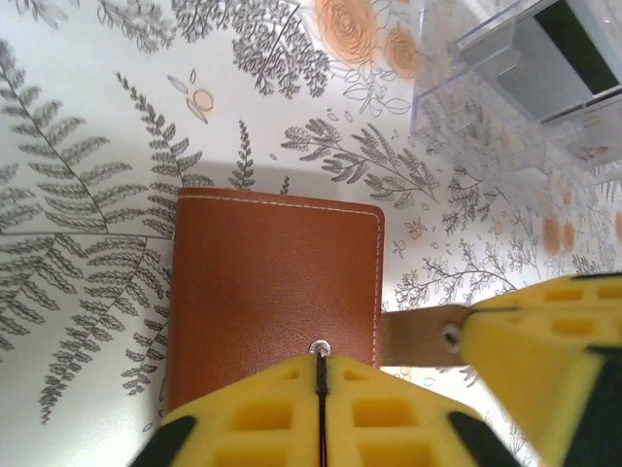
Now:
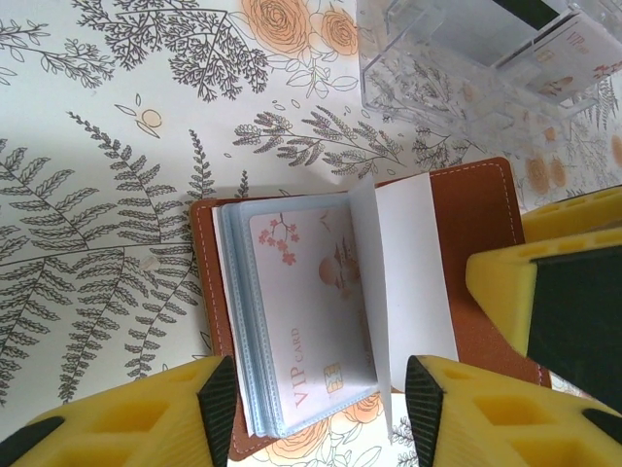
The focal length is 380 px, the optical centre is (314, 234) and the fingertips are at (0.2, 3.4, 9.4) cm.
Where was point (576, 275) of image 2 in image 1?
out of view
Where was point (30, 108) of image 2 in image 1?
[75, 60]
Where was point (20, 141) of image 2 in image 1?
[56, 94]
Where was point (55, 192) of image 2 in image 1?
[84, 160]
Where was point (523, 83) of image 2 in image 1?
[564, 143]
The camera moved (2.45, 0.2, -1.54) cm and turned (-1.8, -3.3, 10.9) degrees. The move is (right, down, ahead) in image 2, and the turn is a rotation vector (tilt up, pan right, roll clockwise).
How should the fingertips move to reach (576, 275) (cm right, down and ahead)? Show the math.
In image 1: out of view, so can't triangulate
Depth ≈ 11.6 cm
Right of the camera = (x − centre x) × depth / focal length = (576 − 314) × 11.6 / 380 = 8.0 cm
Down from the camera = (y − centre y) × depth / focal length = (275 − 234) × 11.6 / 380 = 1.3 cm
From the fingertips = (right, down, depth) − fingertips = (8.0, 1.3, 11.6) − (0.2, 3.4, 9.4) = (7.8, -2.1, 2.2) cm
Between the fingers? no
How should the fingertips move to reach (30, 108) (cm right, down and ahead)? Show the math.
In image 1: (75, 60)
Lens distortion: small
Without the rotation = (75, 60) rotated by (1.8, 3.3, -10.9) degrees = (73, 98)
Shift in x = 73 − 30 = 43 px
Pixels from centre = 73 − 314 = -241 px
Depth = (focal length × move right − pixels from centre × move ahead) / shift = (380 × 2.45 − (-241) × (-1.54)) / 43 = (931 − 371.14) / 43 = 559.86 / 43 = 13.0 cm
Right of the camera = (x − centre x) × depth / focal length = (30 − 314) × 13.0 / 380 = -9.7 cm
Down from the camera = (y − centre y) × depth / focal length = (108 − 234) × 13.0 / 380 = -4.3 cm
From the fingertips = (right, down, depth) − fingertips = (-9.7, -4.3, 13.0) − (0.2, 3.4, 9.4) = (-9.9, -7.7, 3.6) cm
Between the fingers? no
